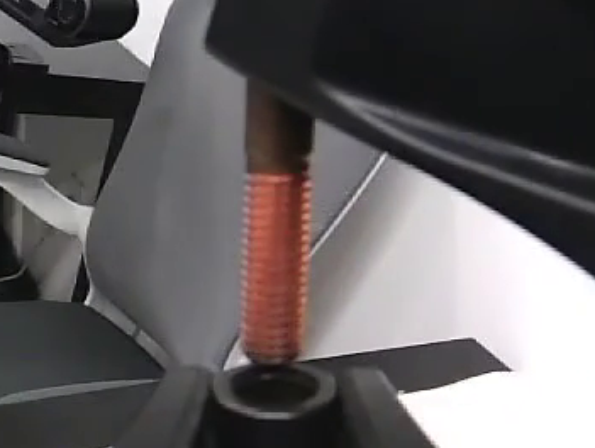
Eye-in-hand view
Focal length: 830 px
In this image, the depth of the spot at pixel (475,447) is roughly 69.5 centimetres.
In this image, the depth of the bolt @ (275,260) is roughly 10.7 centimetres.
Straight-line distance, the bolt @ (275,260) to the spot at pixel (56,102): 124.2 centimetres.
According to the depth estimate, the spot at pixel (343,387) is 10.9 centimetres from the camera.
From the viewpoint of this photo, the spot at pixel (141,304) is 111.7 centimetres away.
